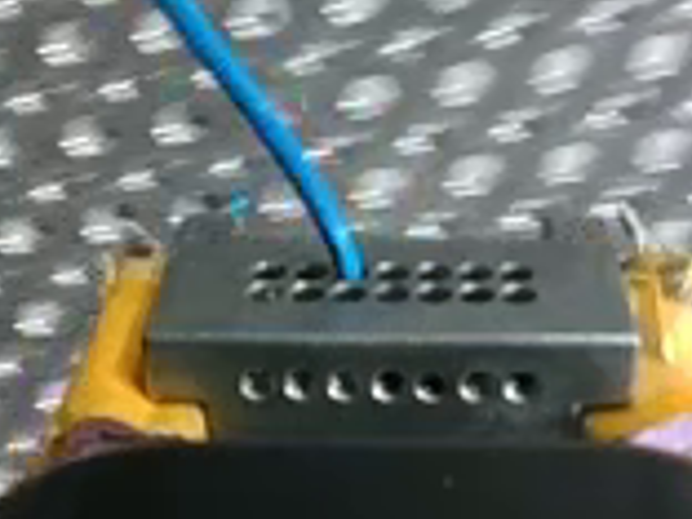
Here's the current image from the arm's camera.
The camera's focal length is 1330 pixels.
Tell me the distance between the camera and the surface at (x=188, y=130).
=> about 0.285 m
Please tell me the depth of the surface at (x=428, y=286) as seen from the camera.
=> about 0.124 m
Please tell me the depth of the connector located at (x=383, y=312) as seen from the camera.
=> about 0.120 m
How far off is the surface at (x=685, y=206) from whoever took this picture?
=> about 0.282 m
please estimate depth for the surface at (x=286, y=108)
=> about 0.281 m
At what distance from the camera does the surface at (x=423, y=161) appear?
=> about 0.284 m
